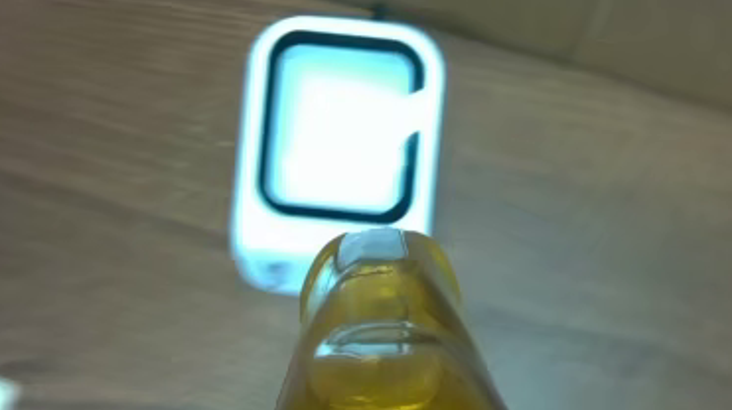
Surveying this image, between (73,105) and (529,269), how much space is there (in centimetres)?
28.2

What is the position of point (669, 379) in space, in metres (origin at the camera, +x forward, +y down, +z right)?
(0.320, 0.092, 0.160)

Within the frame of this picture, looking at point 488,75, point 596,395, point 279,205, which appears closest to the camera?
point 279,205

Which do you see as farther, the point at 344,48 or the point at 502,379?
the point at 502,379

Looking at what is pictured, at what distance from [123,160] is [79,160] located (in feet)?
0.080

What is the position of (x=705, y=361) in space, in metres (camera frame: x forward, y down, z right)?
(0.322, 0.083, 0.181)

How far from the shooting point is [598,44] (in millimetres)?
361

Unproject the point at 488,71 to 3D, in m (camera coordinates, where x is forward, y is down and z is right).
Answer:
(0.391, -0.081, 0.076)

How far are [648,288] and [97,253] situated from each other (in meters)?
0.302

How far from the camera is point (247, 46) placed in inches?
15.99

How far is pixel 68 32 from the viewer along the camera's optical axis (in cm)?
41.3

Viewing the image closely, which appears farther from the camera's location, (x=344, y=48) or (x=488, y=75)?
(x=488, y=75)

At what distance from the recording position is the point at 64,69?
403 mm

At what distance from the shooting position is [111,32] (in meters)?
0.412

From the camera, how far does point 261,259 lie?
0.306 m

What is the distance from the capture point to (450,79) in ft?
1.281

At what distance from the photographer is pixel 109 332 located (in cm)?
34.2

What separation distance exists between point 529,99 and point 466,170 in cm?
6.2

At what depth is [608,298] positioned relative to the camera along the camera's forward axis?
13.28 inches

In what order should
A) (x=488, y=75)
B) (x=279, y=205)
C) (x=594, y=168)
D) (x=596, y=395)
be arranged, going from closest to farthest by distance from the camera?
(x=279, y=205) < (x=596, y=395) < (x=594, y=168) < (x=488, y=75)

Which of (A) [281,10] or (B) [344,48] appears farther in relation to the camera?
(A) [281,10]

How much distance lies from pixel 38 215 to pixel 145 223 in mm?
59

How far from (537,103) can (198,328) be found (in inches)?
9.17
